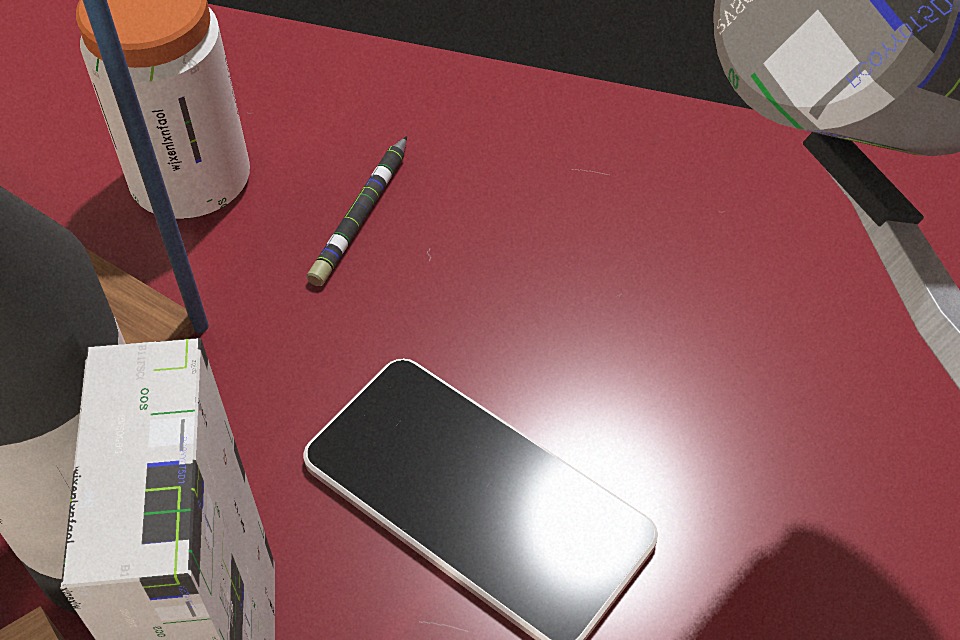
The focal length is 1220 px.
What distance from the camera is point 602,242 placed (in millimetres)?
667

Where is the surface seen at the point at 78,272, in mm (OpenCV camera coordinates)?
(-135, -16, 409)

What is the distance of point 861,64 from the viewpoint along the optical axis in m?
0.35

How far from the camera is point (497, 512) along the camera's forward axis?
561 mm

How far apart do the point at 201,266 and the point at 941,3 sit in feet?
1.41

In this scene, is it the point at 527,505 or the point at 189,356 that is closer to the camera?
the point at 189,356

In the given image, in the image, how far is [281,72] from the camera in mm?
748

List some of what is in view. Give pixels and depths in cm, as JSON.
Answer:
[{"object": "jar", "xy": [174, 101], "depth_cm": 60.4}, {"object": "box", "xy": [163, 504], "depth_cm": 37.3}]

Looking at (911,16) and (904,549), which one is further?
(904,549)

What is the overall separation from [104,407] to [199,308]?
227 millimetres

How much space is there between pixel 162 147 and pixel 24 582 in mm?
225

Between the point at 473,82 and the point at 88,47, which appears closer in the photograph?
the point at 88,47

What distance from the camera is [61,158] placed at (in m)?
0.71

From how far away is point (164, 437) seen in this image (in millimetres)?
387

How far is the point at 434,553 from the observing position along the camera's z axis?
54.9 centimetres

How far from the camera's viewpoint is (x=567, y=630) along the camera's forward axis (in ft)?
1.73

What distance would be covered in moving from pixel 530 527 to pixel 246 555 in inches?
5.58

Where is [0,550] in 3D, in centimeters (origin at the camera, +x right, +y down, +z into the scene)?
(-22.0, 10.6, 56.0)
